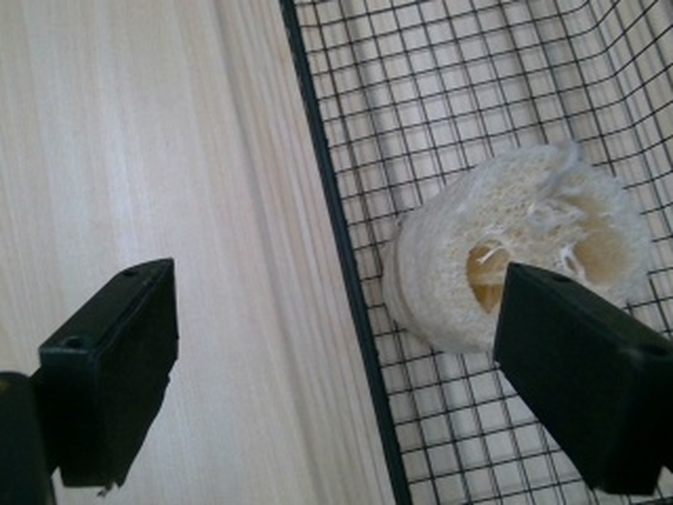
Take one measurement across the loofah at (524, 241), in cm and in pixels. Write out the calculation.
Actual size ≈ 8.9 cm
Endpoints: (384, 291), (632, 204)
Size in the image = sqrt((632 - 384)^2 + (291 - 204)^2) = 263 px
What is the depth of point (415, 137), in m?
0.222
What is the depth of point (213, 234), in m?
0.222
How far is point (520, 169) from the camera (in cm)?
12.8
